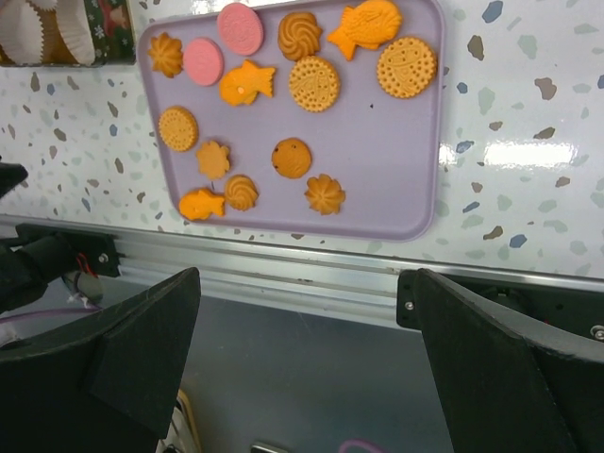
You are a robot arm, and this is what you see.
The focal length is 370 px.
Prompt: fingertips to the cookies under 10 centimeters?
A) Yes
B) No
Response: B)

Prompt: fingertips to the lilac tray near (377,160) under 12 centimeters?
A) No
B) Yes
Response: A)

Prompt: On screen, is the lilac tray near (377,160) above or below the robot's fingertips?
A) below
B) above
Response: B)

